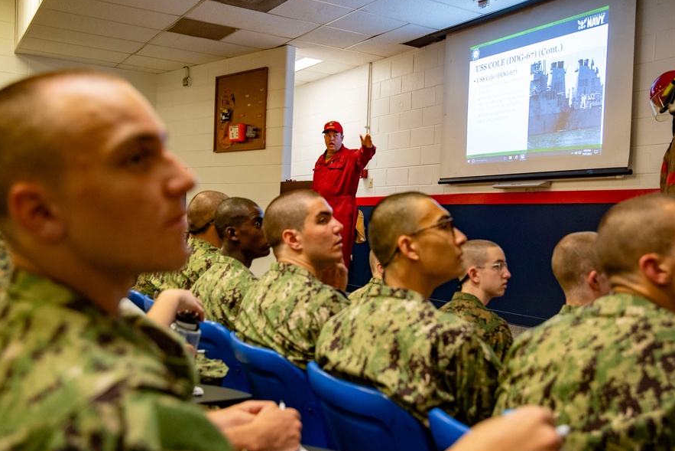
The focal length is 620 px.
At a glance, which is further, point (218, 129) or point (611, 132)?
point (218, 129)

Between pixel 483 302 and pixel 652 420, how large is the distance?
76.9 inches

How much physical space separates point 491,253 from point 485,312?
0.39 meters

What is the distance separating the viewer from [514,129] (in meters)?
5.36

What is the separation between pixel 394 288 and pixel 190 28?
5.16 m

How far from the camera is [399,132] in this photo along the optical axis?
666 centimetres

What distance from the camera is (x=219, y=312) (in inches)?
115

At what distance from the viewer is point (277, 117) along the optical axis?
6.66 metres

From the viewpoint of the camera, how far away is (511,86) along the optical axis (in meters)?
5.41

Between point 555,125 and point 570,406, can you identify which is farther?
point 555,125

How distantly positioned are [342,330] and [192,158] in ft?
21.0

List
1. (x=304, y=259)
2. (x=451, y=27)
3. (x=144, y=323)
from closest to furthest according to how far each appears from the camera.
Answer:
(x=144, y=323)
(x=304, y=259)
(x=451, y=27)

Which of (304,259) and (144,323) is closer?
(144,323)

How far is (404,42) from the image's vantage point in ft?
20.5

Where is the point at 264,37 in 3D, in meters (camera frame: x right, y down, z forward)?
(-0.73, -1.90, 6.31)

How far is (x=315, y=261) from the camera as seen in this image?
2.61 m

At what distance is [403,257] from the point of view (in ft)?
6.42

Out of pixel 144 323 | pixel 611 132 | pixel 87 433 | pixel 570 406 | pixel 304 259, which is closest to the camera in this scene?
pixel 87 433

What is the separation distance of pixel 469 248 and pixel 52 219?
2.63m

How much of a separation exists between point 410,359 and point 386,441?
0.20m

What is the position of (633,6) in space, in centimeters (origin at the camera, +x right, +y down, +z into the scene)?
(214, -158, 451)

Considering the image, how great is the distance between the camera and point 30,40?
675cm

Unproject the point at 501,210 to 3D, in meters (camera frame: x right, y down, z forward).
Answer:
(1.46, -0.13, 5.53)
